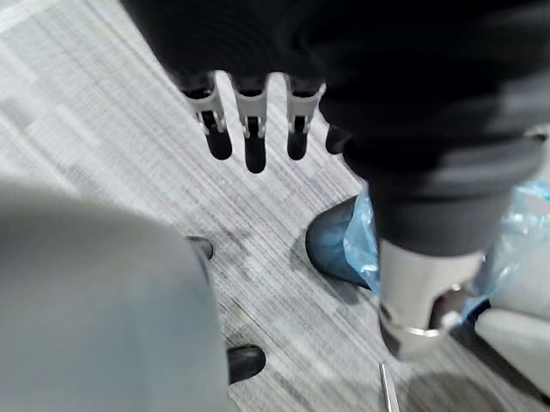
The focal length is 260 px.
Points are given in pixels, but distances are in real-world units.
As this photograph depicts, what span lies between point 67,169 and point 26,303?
0.488 metres

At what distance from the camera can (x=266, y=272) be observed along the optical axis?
1.892 feet

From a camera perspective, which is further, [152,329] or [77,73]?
[77,73]

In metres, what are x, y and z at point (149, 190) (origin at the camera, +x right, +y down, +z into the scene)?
(-0.267, -0.045, 0.528)

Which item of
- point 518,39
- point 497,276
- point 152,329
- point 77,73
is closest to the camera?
point 518,39

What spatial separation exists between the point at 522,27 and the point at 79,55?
2.356 feet

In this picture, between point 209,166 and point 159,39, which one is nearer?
point 159,39

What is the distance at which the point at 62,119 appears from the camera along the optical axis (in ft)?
1.637

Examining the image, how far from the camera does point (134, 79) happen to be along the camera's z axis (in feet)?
1.792

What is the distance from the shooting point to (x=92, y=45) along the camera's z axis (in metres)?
0.531

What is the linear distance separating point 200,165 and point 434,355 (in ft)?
2.451

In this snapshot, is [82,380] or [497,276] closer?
[82,380]

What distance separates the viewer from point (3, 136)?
468 millimetres

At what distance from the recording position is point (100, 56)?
20.97 inches

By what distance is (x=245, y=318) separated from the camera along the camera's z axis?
550 mm

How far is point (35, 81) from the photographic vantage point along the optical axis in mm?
494

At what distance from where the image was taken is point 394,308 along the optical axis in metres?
0.073

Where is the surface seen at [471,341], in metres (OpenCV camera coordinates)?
(0.520, 0.352, 0.712)

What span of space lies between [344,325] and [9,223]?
0.619m

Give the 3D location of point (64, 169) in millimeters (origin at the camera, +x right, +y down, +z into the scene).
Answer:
(-409, -82, 490)

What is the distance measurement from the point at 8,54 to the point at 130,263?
0.624 m

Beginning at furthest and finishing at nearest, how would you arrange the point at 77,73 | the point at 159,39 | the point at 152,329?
1. the point at 77,73
2. the point at 152,329
3. the point at 159,39

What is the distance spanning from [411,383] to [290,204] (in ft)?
1.750
